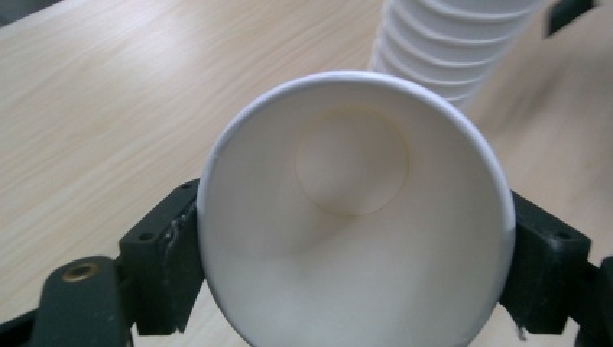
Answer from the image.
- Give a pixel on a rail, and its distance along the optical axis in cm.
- Not found
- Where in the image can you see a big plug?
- No big plug in view
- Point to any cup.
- (354, 210)
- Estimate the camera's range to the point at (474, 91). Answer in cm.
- About 20.6 cm
